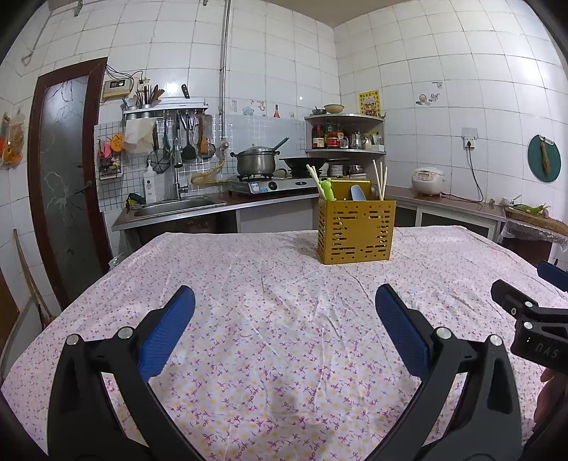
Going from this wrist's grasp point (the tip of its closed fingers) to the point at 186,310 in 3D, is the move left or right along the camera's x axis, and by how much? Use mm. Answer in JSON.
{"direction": "left", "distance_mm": 49}

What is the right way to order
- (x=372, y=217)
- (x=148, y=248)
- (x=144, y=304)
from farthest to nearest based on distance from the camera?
(x=148, y=248) > (x=372, y=217) > (x=144, y=304)

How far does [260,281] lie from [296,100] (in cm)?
192.0

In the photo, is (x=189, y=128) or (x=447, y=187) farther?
(x=447, y=187)

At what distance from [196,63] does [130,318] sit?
5.706ft

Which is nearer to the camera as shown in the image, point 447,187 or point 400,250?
point 400,250

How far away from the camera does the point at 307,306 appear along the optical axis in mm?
304

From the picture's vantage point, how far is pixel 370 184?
473 millimetres

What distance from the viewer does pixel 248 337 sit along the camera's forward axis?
0.789ft

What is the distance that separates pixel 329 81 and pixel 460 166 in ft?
5.21

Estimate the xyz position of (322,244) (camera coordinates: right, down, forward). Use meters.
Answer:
(0.080, 0.039, 0.448)

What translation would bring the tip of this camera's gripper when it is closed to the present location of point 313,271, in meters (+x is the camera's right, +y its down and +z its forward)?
(0.057, 0.052, 0.275)

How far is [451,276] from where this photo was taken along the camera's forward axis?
0.34m

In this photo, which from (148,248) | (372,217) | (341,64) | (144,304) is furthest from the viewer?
(341,64)

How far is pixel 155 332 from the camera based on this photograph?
0.224 feet

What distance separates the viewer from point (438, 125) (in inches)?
52.43

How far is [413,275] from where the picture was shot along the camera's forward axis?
0.36 metres

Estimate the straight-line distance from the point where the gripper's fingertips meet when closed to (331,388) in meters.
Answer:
0.14

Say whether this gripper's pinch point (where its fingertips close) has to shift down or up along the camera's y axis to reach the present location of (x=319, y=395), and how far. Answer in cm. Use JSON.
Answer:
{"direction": "down", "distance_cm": 12.5}

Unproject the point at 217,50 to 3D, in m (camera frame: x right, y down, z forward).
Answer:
(-0.528, -1.399, 1.273)

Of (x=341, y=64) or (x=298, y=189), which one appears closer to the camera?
(x=298, y=189)

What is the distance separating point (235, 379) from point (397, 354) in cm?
18.2

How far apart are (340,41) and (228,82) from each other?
157.1 cm

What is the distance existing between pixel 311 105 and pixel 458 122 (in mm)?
1379

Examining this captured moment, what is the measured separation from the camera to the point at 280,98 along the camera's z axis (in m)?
1.70

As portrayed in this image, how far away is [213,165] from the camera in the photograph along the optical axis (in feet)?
4.95

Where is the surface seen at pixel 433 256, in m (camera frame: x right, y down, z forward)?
(0.355, 0.073, 0.429)
